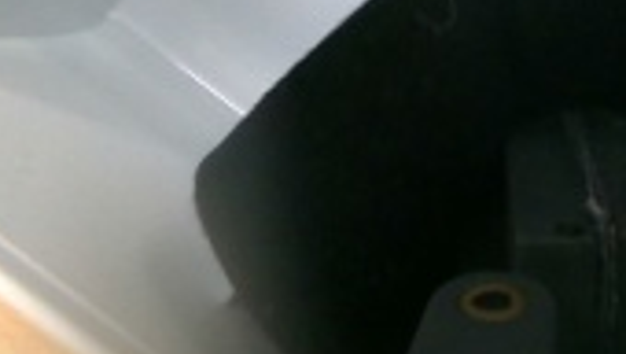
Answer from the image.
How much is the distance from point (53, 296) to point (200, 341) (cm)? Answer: It comes to 1.9 cm.
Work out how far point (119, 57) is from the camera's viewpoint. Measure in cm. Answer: Point (119, 57) sits about 17.1 cm away.
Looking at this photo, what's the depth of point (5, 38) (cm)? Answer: I'd say 15.2 cm.
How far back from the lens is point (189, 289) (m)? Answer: Estimated at 0.102 m.
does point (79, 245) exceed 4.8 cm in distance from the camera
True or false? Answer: True
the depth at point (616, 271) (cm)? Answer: It's about 7.4 cm away.
